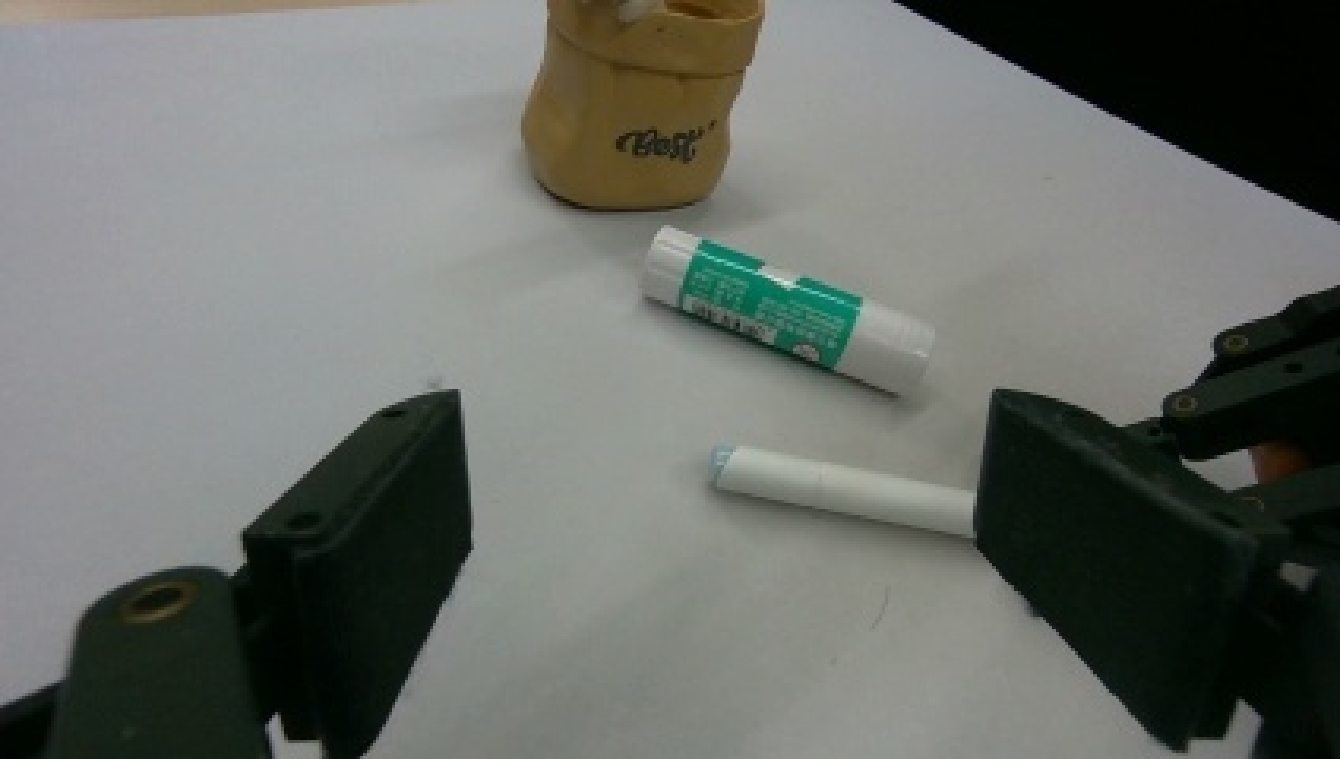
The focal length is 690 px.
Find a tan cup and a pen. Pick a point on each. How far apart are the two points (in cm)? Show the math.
Tan cup: pixel (639, 102), depth ≈ 24.0 cm
Pen: pixel (848, 485), depth ≈ 19.0 cm
Difference in the image plane ≈ 14.0 cm
Depth difference = 24.0 − 19.0 = 5.0 cm
Distance = √(difference in the image plane² + depth difference²) = √(14.0² + 5.0²) = 14.9 cm
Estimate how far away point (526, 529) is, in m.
0.171
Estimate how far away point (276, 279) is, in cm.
21.3
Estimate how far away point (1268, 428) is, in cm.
16.9
